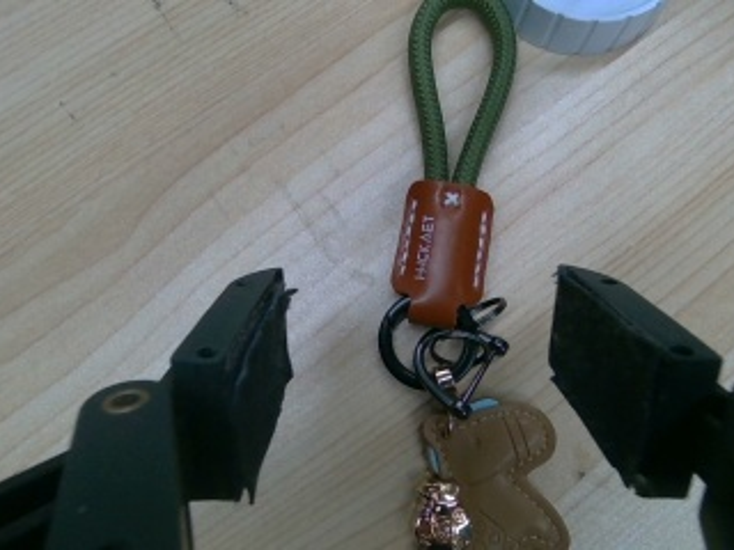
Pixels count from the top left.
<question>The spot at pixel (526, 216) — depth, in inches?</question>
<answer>Somewhere near 6 in.</answer>
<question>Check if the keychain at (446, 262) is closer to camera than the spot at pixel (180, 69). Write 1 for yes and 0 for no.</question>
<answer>1</answer>
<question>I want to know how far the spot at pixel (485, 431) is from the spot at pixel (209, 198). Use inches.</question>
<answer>Just about 4 in.</answer>
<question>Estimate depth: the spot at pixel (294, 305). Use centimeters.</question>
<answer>The depth is 15 cm.</answer>
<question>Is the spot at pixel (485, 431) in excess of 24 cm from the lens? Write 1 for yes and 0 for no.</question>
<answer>0</answer>
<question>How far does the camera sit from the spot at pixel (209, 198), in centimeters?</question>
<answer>15 cm or so.</answer>
